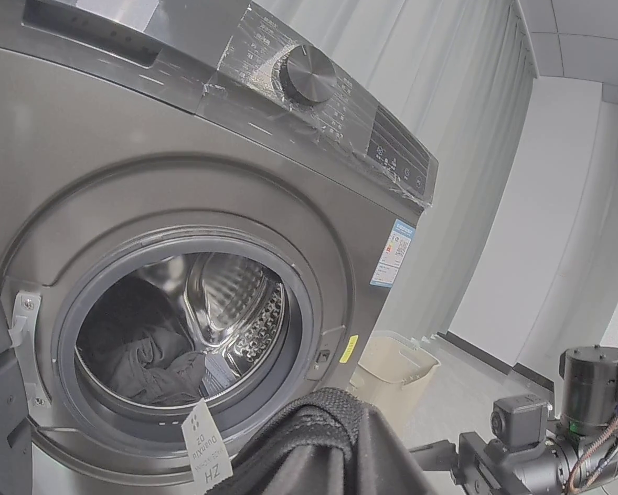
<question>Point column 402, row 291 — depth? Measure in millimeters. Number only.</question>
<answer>1549</answer>
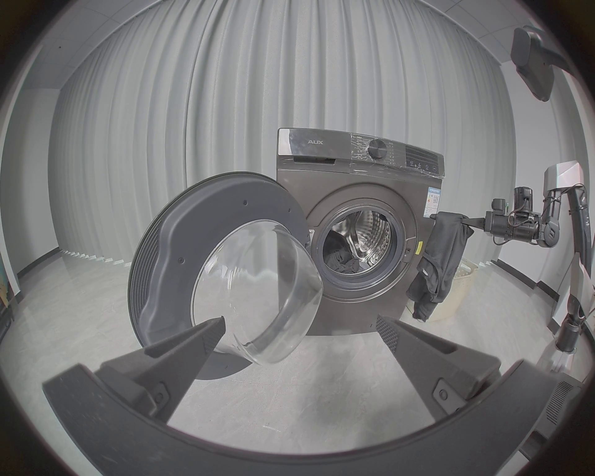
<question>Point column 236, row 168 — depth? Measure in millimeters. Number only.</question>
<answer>923</answer>
